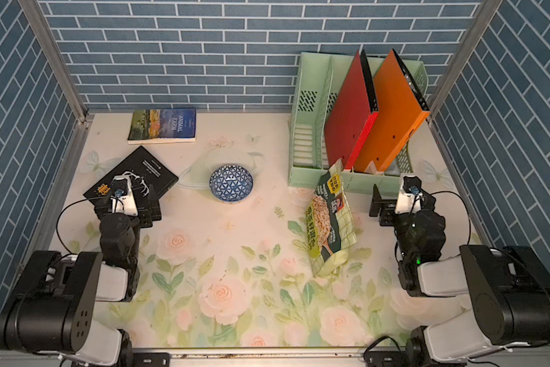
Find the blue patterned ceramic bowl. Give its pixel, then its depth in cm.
(230, 183), 103.5 cm
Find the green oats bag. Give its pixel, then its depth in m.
(331, 236), 0.810 m
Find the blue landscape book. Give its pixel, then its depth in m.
(148, 126), 1.179 m
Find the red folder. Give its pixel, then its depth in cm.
(354, 107), 81.3 cm
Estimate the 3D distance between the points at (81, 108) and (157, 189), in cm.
44.7
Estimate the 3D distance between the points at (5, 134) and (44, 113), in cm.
19.4
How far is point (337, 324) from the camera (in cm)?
81.6
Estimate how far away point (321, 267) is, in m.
0.84
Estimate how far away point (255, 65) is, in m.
1.13
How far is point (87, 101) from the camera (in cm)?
123.9
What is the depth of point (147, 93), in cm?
121.9
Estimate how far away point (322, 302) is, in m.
0.85
